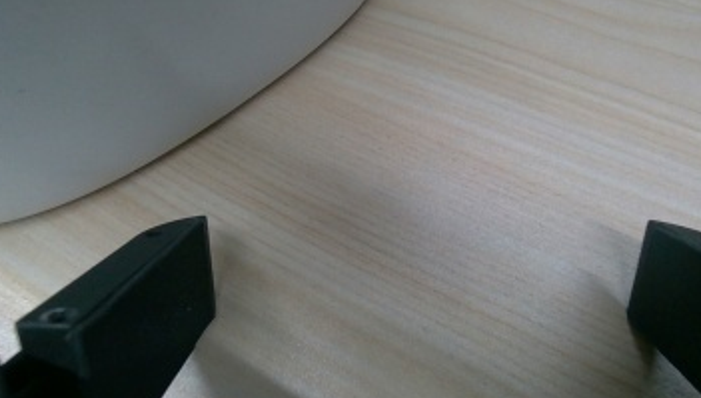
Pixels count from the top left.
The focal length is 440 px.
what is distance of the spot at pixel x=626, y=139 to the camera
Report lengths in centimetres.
Roughly 11.6 centimetres
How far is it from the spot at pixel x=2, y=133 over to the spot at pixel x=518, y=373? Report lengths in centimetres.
Roughly 11.7 centimetres
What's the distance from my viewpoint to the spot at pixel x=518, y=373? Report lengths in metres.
Roughly 0.092 metres
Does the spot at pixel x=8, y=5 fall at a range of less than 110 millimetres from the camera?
Yep
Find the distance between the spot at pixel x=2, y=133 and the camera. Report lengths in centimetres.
Roughly 9.0 centimetres
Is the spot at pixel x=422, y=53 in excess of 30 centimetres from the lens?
Nope
